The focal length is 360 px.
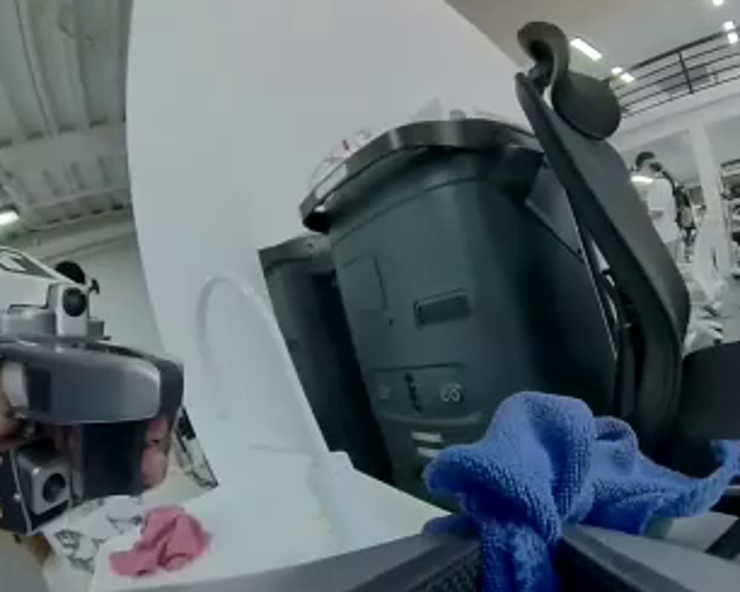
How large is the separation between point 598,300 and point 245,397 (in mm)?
806

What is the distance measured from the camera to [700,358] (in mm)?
552

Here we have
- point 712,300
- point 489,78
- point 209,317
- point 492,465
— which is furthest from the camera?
point 489,78

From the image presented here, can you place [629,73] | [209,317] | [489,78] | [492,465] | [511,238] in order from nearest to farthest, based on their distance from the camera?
[492,465], [511,238], [209,317], [489,78], [629,73]

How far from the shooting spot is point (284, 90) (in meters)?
1.780

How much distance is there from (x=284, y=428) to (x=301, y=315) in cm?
47.8

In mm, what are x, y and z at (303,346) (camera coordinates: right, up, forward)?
(-218, -161, 1254)

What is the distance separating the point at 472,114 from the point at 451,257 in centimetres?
219.9

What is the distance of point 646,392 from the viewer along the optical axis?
0.386 meters

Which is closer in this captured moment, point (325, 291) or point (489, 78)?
point (325, 291)

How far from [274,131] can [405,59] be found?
1206mm

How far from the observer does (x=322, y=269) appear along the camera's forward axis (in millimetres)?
1259

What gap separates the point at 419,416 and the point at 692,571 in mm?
754

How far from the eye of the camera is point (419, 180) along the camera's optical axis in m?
0.664

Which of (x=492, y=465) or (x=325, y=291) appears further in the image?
(x=325, y=291)

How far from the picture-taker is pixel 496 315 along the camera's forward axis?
1.970ft

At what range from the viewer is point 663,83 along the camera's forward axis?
386.2cm

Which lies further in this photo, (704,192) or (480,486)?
(704,192)

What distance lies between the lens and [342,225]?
0.891 m

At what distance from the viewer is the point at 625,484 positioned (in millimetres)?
82

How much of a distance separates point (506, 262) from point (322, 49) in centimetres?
202.6

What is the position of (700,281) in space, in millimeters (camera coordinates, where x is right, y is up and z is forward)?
(1879, 155, 1559)

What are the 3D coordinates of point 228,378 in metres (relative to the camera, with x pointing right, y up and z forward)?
(-0.307, -0.165, 0.816)
